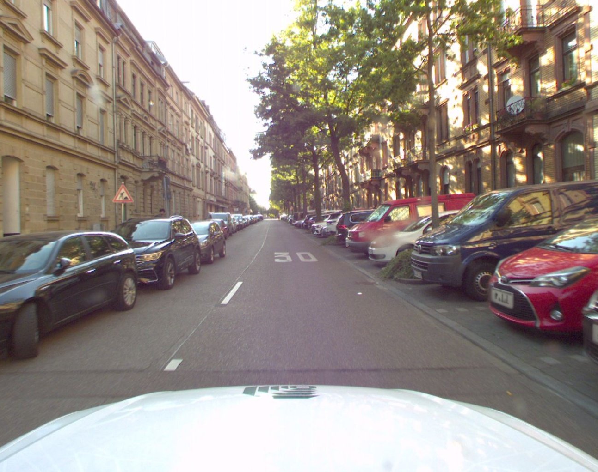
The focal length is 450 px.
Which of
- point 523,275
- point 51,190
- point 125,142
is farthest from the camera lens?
point 125,142

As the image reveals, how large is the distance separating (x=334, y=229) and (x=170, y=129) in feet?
72.3

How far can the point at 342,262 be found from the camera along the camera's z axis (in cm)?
1508

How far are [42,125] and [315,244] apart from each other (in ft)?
47.1

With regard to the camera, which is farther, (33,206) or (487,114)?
(487,114)

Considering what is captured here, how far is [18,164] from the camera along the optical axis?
52.1ft

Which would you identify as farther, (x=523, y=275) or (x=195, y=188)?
(x=195, y=188)

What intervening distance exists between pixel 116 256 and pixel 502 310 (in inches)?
233

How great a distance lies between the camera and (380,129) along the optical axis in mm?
43790

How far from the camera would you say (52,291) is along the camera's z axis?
549cm

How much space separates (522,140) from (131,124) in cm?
2243

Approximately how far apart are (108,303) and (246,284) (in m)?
3.57

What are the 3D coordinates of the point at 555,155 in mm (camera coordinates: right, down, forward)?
(9744, -3048, 17623)

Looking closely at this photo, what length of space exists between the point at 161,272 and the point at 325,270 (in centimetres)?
504

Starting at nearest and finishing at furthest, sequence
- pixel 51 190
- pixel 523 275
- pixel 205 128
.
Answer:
pixel 523 275 → pixel 51 190 → pixel 205 128

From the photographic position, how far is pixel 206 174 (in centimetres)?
6000

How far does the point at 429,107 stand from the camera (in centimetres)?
1098

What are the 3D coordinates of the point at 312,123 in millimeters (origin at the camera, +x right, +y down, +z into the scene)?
(619, -5669, 22527)

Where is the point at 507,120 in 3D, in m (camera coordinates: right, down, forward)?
(8.90, -4.93, 19.67)

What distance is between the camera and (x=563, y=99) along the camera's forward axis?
1702 cm

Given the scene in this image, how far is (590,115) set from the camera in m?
15.4

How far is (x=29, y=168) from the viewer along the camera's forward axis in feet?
53.4

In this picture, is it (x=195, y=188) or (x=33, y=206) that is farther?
(x=195, y=188)
